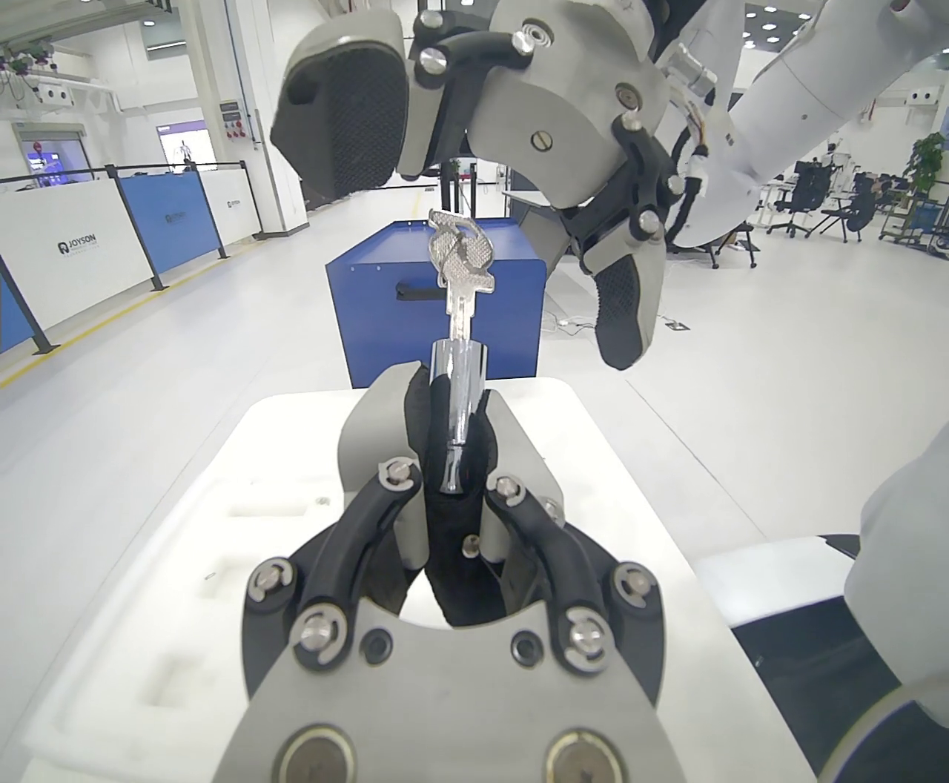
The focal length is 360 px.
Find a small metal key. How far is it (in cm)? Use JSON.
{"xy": [463, 256], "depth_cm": 13.6}
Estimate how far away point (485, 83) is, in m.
0.118
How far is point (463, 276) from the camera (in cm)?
13.6
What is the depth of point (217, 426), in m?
1.610
